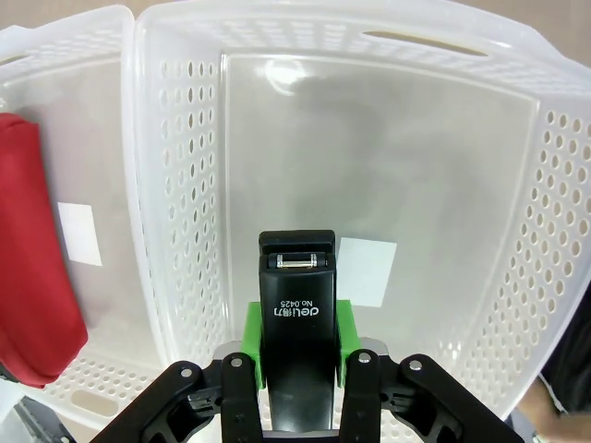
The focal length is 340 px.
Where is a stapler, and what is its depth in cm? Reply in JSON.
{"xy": [297, 345], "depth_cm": 11.4}
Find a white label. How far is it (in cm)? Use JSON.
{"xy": [367, 270], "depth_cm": 21.0}
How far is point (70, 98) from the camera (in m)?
0.17
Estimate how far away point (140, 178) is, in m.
0.12
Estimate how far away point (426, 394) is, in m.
0.09
